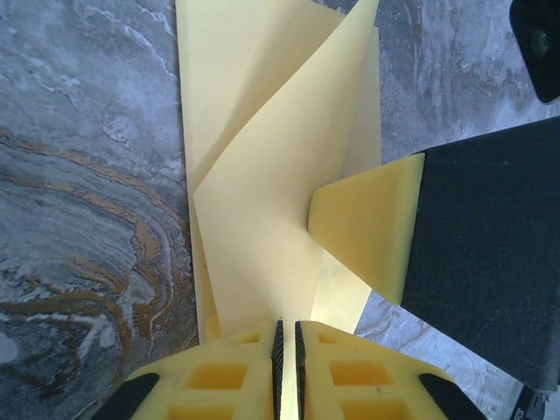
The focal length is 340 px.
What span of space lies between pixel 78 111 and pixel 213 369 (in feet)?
0.20

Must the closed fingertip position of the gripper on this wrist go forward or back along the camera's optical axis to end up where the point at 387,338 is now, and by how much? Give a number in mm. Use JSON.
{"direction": "forward", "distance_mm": 71}

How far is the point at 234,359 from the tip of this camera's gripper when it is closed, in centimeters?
2.6

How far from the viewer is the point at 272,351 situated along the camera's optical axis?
2.85 inches

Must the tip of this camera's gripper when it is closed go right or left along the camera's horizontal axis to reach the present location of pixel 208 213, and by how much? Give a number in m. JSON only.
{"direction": "left", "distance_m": 0.022}

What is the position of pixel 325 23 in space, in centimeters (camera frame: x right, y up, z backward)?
(1.5, 6.7, -12.1)

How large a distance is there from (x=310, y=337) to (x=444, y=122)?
6.35 inches

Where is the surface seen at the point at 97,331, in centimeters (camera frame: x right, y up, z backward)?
(-4.2, -2.7, -7.7)

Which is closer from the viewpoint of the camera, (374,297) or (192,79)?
(192,79)

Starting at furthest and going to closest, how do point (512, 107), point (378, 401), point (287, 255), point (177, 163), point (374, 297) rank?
point (512, 107)
point (374, 297)
point (287, 255)
point (177, 163)
point (378, 401)

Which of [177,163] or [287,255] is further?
[287,255]

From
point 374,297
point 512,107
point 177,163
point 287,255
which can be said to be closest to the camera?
point 177,163

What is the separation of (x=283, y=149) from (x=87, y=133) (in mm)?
54

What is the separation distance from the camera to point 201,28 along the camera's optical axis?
89mm

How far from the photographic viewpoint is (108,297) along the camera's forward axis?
3.07 inches

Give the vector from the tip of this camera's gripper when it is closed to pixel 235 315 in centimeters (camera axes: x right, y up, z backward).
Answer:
(-1.5, 0.5, -0.6)

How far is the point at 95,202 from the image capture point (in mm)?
75

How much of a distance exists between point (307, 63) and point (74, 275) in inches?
3.63

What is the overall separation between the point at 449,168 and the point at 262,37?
69 mm

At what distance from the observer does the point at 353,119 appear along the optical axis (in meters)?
0.13

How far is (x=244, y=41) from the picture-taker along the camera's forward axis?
0.10 meters

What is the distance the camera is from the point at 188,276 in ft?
0.30

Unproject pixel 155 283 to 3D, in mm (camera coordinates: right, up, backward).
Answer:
(-32, -18, -85)

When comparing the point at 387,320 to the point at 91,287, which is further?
the point at 387,320

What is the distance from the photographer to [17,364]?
2.65 inches

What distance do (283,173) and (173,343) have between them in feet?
0.19

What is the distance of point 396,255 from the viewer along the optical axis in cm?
7.4
